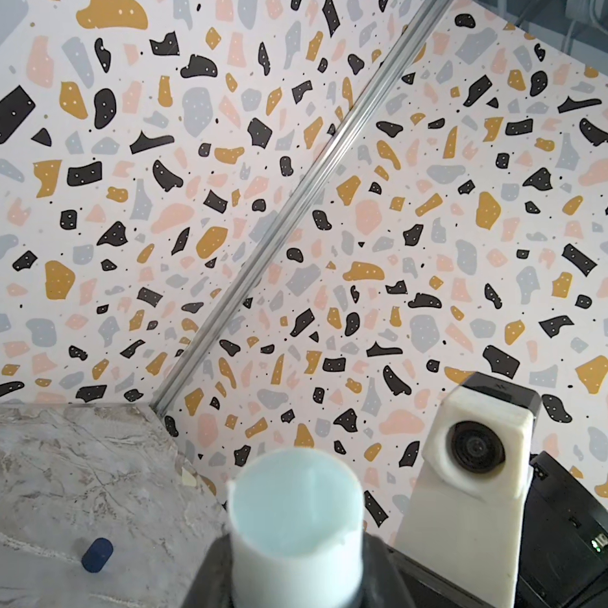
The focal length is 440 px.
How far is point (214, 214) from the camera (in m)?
0.721
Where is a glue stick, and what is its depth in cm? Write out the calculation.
Location: (296, 494)
Edge pixels: (232, 567), (362, 567)
Size in the image = 362 - 232 = 130 px
Physical size ≈ 2.2 cm
Depth = focal length * physical size / size in the image = 440 * 2.2 / 130 = 7.4 cm
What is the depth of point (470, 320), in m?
0.725
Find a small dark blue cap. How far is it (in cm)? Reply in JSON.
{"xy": [97, 553], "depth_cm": 49.7}
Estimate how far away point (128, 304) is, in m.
0.699
